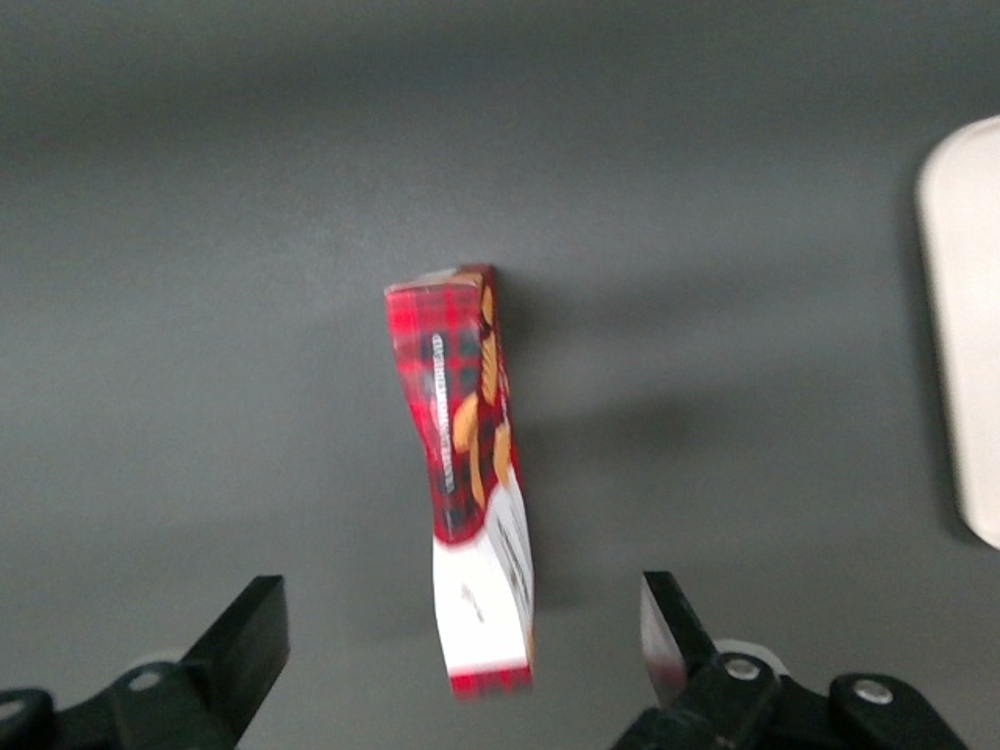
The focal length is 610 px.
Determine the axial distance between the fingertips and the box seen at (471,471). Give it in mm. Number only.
107

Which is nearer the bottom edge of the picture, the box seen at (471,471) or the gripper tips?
the gripper tips

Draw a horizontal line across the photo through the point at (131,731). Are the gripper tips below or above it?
above

